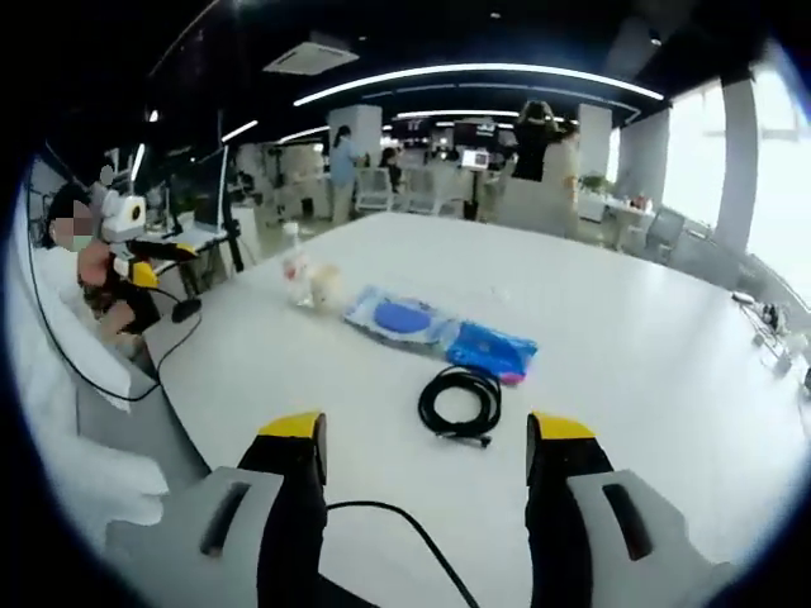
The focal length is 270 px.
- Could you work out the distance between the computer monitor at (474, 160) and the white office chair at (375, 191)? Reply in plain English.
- Roughly 1.361 m in a straight line.
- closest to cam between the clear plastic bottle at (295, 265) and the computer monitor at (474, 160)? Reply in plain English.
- Should be the clear plastic bottle.
